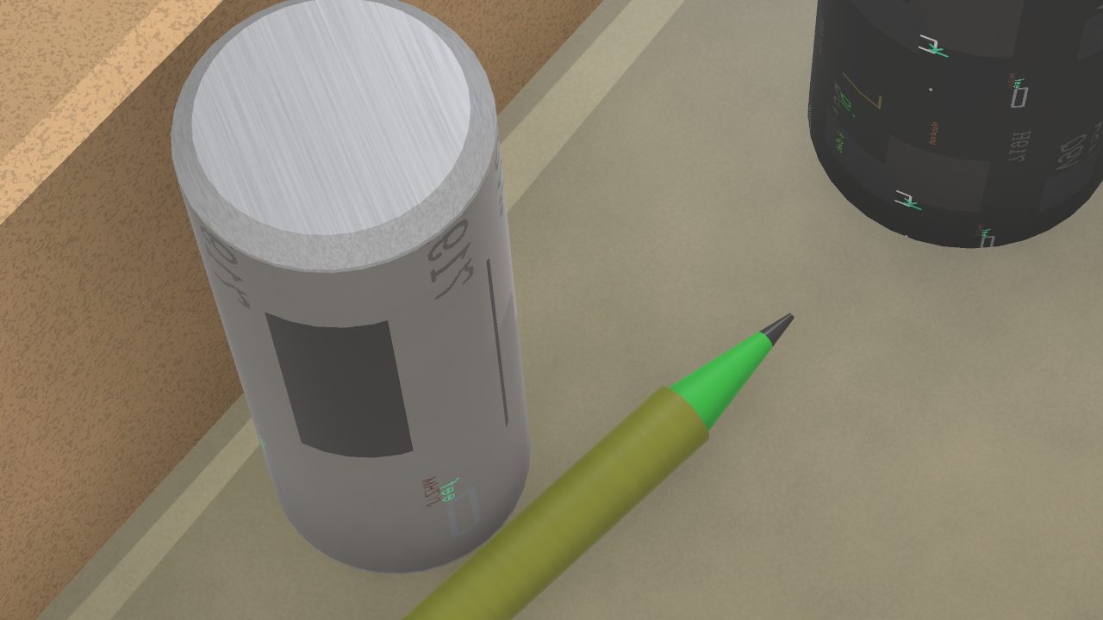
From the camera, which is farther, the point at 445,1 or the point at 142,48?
the point at 445,1

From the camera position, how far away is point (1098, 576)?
0.527 meters

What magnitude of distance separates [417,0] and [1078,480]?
16.5cm

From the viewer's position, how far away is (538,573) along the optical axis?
1.702ft

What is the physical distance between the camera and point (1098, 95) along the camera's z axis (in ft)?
1.691

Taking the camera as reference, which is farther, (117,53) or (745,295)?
(745,295)

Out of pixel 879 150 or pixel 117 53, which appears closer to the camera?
pixel 117 53

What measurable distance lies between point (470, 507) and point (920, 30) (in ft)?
0.410

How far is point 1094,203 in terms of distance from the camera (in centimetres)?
56.7

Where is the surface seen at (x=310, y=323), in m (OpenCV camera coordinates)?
(-0.039, 0.002, 0.434)

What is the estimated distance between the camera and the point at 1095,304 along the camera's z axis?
21.88 inches

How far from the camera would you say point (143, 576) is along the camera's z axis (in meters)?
0.534

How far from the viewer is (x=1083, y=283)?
0.558 m

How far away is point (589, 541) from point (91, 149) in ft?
0.449

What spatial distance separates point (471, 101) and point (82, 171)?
7.0 centimetres

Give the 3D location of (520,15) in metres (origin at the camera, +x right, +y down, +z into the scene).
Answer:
(-0.007, -0.062, 0.563)

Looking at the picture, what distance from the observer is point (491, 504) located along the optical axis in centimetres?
51.9

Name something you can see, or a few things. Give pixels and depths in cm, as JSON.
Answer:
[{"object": "can", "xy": [363, 273], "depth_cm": 41.9}]
